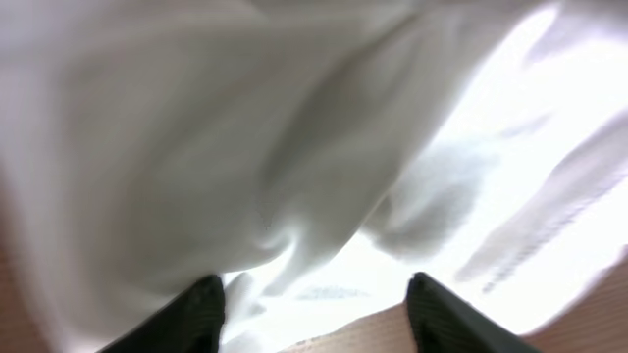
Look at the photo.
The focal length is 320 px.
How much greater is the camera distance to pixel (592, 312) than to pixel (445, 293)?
about 110mm

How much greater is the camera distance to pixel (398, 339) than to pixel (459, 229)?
about 29mm

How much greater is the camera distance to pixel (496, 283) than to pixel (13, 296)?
about 39mm

